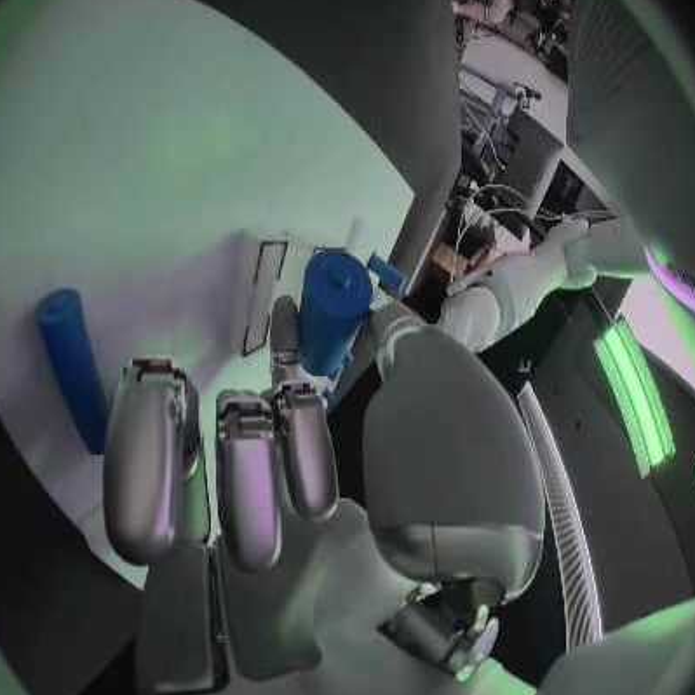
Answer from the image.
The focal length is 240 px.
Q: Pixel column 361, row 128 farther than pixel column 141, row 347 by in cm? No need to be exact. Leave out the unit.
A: 6
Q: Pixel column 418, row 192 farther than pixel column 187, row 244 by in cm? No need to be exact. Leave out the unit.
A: 24
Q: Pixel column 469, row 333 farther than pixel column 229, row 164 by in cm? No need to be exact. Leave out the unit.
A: 27
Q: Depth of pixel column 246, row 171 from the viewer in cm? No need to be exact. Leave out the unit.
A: 8
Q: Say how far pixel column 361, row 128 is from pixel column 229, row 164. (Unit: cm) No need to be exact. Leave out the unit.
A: 10
